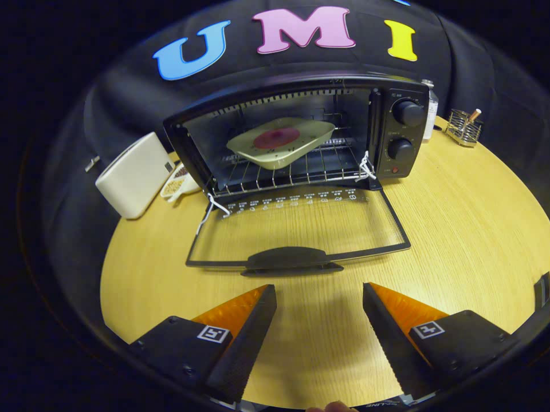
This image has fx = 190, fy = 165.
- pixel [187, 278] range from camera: 0.252 meters
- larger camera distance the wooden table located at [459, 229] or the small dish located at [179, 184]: The small dish
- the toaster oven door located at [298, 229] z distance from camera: 0.260 meters
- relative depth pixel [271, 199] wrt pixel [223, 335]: 0.248 meters
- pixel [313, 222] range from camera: 0.261 meters
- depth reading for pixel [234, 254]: 0.258 meters
